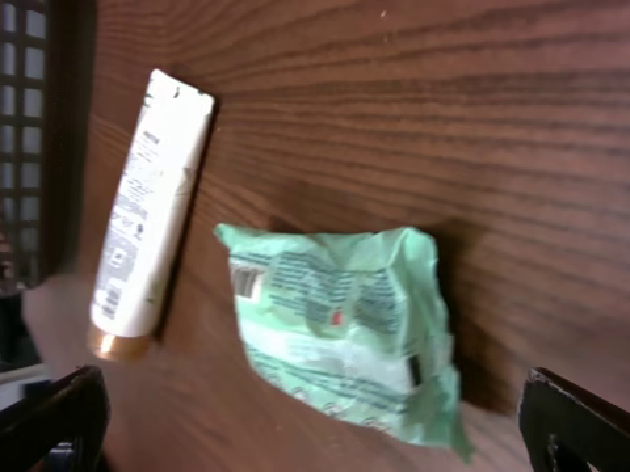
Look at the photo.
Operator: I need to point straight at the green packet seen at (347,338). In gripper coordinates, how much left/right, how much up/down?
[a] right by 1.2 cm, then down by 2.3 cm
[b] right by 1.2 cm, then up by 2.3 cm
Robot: a
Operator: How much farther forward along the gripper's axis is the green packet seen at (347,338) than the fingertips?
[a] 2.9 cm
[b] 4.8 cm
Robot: b
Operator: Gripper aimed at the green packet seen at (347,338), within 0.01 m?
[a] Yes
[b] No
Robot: b
